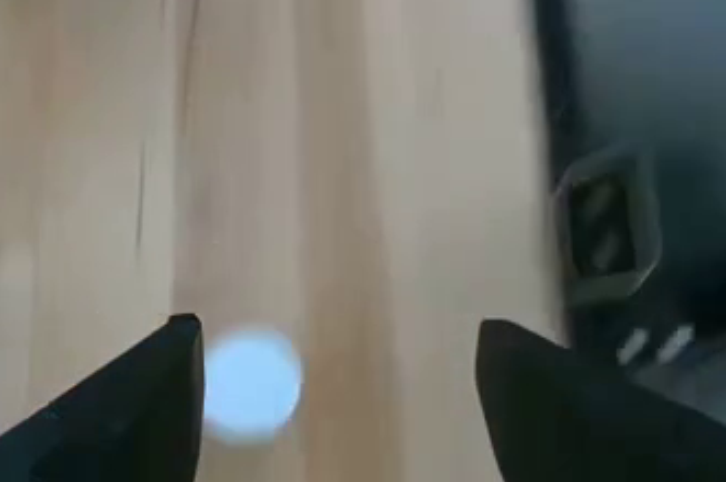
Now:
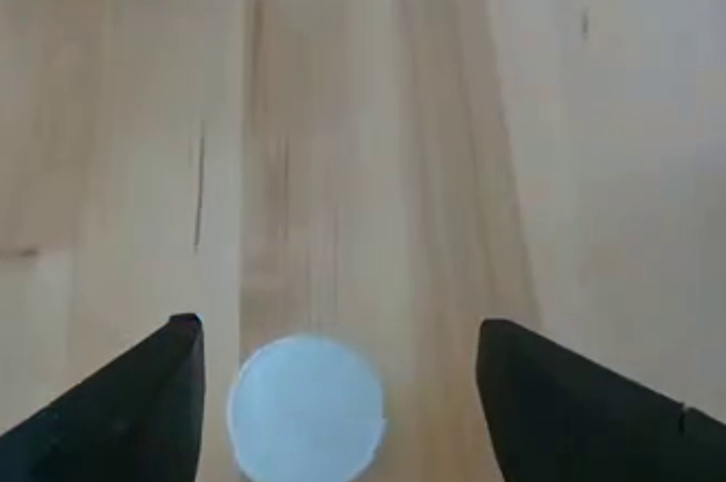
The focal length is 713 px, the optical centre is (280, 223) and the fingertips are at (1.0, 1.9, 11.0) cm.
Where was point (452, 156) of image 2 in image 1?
[337, 185]
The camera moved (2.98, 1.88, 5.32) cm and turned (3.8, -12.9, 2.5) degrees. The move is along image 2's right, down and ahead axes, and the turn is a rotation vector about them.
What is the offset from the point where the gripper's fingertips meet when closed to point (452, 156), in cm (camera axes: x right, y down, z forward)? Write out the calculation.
In image 1: (337, 185)
Lens distortion: small
With the camera's turn undone = (337, 185) rotated by (-3.8, 12.9, -2.5) degrees = (503, 226)
Shift in y = 226 − 156 = 70 px
Pixels from centre = 226 − 223 = 3 px
Depth = (focal length × move down − pixels from centre × move ahead) ÷ shift = (713 × 1.88 − 3 × 5.32) ÷ 70 = (1340.44 − 15.96) ÷ 70 = 1324.48 ÷ 70 = 18.9 cm
Right of the camera = (x − centre x) × depth ÷ focal length = (452 − 280) × 18.9 ÷ 713 = 4.6 cm
Down from the camera = (y − centre y) × depth ÷ focal length = (156 − 223) × 18.9 ÷ 713 = -1.8 cm
Offset = (right, down, depth) − fingertips = (4.6, -1.8, 18.9) − (1.0, 1.9, 11.0) = (3.6, -3.7, 7.9) cm
Between the fingers? no
